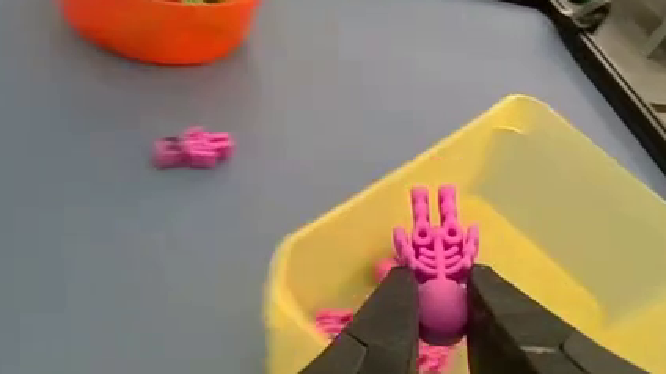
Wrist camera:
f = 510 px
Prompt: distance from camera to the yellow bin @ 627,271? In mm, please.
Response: 250 millimeters

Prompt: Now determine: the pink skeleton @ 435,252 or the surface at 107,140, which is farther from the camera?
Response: The surface at 107,140

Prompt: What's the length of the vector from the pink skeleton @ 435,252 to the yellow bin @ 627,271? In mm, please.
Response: 197 millimeters

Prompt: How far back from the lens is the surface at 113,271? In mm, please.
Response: 207 millimeters

